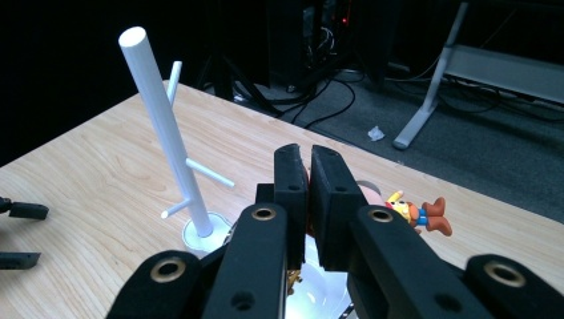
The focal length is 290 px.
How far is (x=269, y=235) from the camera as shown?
6.4cm

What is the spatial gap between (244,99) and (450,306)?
1.722 meters

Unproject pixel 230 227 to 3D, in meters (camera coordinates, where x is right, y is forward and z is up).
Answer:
(-0.065, 0.372, -0.089)

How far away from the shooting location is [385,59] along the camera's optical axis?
1.535 metres

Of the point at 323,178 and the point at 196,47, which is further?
the point at 196,47

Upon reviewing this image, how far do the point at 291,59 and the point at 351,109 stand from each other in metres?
0.443

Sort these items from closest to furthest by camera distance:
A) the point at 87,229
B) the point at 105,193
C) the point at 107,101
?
the point at 87,229 < the point at 105,193 < the point at 107,101

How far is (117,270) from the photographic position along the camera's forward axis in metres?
0.351

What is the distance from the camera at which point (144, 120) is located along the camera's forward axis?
578 millimetres

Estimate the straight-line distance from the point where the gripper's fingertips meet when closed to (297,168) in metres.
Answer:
0.020

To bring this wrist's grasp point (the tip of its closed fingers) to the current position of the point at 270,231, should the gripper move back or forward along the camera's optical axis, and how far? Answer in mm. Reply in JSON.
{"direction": "back", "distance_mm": 47}

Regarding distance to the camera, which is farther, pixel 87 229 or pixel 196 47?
pixel 196 47

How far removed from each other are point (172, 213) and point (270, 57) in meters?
1.570

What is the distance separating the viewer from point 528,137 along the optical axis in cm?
142.1

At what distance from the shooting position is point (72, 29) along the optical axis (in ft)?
3.065

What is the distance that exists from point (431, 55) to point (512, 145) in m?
0.707

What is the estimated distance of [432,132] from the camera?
147.7 centimetres

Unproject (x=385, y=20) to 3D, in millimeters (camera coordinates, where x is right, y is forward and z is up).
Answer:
(519, 1442, 696)

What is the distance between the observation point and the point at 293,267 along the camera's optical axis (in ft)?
0.275

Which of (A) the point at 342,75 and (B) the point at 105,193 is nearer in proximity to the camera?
(B) the point at 105,193

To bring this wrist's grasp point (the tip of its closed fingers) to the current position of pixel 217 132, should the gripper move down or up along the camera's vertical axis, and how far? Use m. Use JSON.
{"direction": "up", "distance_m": 0.057}

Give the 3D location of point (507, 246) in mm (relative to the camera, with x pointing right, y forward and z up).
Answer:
(274, 347, -106)

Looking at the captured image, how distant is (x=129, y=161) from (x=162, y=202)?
0.410 feet

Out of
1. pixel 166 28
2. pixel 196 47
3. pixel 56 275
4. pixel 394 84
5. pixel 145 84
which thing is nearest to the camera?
pixel 145 84

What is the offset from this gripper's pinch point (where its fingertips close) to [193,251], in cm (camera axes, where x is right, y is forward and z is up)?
(-11.7, 24.1, -10.7)

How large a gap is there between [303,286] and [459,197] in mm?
262

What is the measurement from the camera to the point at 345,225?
78 millimetres
